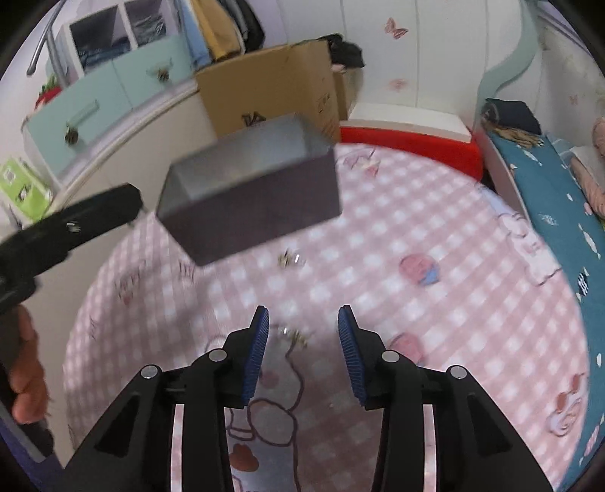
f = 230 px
1. Distance of the spot at pixel x=216, y=315 from the lens, in centimetres? Round it. Don't use digits.
seventeen centimetres
2. Compute the depth of the spot at pixel x=141, y=105 in camera coordinates. Measure in centimetres. Round it. Don't use digits.
fifty-nine centimetres
3. In terms of distance to the camera, which is greater: the spot at pixel x=173, y=147 or the spot at pixel x=275, y=349?
the spot at pixel x=173, y=147
4. Which one is closer to the lens, the spot at pixel x=389, y=136 or the spot at pixel x=353, y=291, in this image?
the spot at pixel x=353, y=291
5. Let me check the distance from the spot at pixel x=216, y=315 to the spot at pixel x=141, y=105. Measure in centimetres. Round it. Don't use digits.
ninety-one centimetres
